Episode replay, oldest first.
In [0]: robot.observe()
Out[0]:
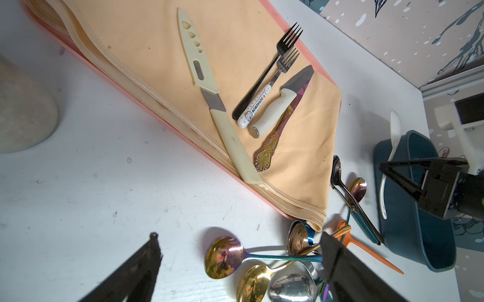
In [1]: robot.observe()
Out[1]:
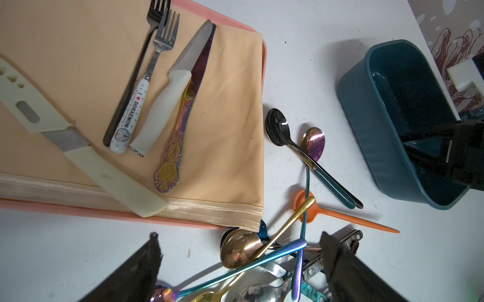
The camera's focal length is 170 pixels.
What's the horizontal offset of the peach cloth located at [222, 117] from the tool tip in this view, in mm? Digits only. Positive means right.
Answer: -24
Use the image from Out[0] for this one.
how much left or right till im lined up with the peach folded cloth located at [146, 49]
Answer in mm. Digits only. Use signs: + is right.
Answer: -106
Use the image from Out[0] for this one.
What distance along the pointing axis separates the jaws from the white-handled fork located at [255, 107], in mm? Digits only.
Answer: 171
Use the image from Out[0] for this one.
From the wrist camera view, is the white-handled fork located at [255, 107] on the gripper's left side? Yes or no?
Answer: No
